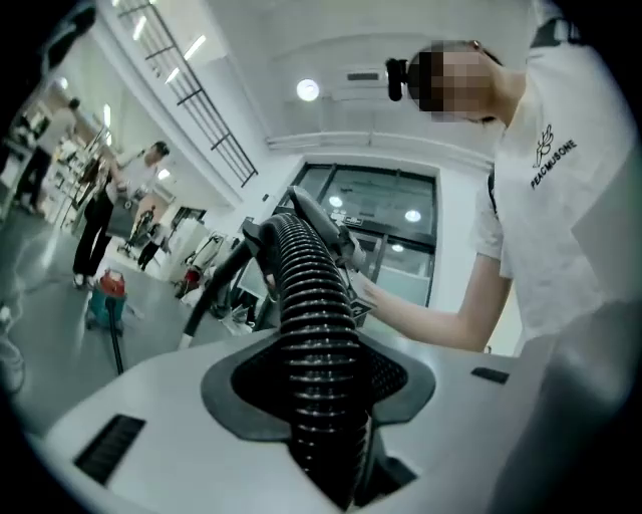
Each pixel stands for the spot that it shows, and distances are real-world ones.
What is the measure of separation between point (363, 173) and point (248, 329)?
4372 mm

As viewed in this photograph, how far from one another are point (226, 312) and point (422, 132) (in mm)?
5865

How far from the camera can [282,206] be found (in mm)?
3570

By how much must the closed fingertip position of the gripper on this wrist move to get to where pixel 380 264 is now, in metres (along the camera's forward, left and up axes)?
(2.309, -1.010, -0.123)

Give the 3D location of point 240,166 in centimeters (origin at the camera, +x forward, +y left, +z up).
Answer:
(353.5, 216.4, 240.2)

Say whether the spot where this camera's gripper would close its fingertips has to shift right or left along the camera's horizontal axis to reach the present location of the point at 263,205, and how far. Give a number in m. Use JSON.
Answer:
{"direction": "left", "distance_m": 1.352}

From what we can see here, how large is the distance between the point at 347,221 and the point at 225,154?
11.298 ft

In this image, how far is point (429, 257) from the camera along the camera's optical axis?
7.476ft

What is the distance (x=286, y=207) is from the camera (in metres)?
3.548

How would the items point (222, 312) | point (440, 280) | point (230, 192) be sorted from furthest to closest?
1. point (230, 192)
2. point (222, 312)
3. point (440, 280)

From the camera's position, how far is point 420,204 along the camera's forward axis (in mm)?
2815

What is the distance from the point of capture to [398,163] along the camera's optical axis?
3037 mm

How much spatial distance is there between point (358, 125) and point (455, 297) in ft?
14.034

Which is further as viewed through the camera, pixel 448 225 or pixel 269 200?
pixel 269 200

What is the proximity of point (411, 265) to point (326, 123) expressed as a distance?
13.535 ft

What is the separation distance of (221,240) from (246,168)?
238.1 cm

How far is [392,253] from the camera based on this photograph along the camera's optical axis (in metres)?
2.486

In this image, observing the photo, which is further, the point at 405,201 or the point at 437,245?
the point at 405,201

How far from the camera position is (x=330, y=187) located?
142.43 inches

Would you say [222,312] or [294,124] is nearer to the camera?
[222,312]

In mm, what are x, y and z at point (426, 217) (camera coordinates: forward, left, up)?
(2672, -2184, 746)

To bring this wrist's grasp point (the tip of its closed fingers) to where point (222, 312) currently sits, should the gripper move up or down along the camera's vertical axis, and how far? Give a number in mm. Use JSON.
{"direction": "down", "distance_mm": 1054}

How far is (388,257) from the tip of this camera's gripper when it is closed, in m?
2.653

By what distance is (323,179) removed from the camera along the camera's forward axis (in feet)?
12.567

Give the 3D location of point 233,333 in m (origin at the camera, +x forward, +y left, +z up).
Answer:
(2.152, 1.432, -1.329)

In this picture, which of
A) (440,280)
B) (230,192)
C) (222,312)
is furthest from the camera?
(230,192)

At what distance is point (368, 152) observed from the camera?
327.9cm
